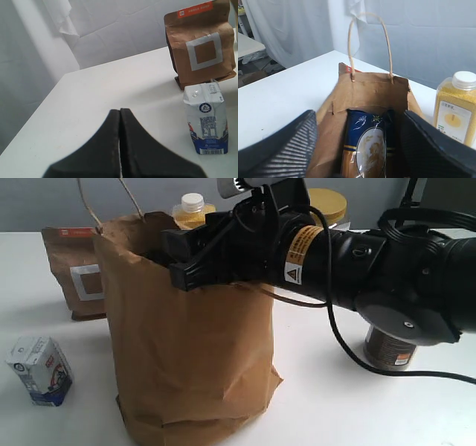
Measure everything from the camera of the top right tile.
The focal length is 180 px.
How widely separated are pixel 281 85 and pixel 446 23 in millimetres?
681

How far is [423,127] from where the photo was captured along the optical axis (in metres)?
0.092

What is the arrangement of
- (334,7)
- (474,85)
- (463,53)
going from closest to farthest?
1. (474,85)
2. (463,53)
3. (334,7)

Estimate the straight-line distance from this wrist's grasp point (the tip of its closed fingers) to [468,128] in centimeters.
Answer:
33.0

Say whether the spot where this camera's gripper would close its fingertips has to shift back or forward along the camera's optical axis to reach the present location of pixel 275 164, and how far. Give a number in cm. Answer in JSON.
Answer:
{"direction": "back", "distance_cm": 5.6}

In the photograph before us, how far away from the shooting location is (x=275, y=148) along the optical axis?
0.071m

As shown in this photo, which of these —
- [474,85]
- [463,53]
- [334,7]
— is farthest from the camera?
[334,7]

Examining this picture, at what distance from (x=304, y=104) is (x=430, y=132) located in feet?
1.843

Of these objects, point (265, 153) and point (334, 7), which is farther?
point (334, 7)

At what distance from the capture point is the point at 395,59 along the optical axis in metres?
0.994

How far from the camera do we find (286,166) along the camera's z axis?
0.074m

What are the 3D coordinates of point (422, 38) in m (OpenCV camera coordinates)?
(0.289, -0.190, 0.806)

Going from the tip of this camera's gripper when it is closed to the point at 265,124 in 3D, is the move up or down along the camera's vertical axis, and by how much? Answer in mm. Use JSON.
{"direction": "down", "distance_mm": 93}

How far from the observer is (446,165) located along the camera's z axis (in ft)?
0.212

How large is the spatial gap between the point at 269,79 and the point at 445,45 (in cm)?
73.8

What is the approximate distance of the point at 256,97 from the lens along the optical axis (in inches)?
26.70

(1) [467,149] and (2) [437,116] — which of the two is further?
(2) [437,116]

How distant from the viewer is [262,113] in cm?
59.4

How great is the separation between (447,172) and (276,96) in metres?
0.682

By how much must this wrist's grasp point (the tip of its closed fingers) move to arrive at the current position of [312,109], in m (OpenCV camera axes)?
(-0.142, 0.054, 0.462)

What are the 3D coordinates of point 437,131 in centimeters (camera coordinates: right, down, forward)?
(3.9, 2.4, 8.9)

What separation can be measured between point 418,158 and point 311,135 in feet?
0.197

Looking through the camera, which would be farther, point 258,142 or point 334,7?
point 334,7

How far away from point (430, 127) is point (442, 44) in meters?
0.748

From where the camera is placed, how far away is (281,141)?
0.077 meters

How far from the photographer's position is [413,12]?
0.785 meters

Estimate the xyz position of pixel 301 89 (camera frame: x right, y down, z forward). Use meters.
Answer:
(-0.205, 0.030, 0.688)
